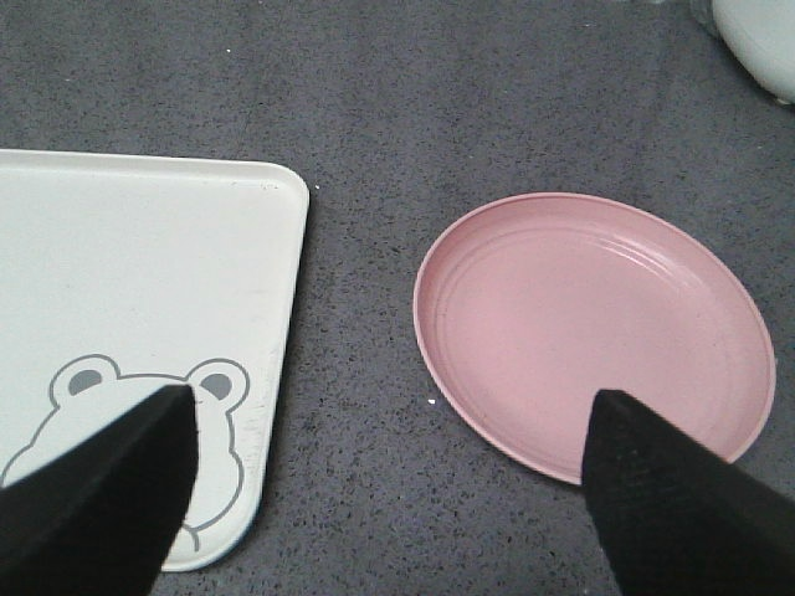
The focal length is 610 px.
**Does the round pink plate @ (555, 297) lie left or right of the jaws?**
right

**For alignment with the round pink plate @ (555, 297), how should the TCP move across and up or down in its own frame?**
10.0cm to the right, 7.7cm down

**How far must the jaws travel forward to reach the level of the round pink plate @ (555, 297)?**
24.8cm

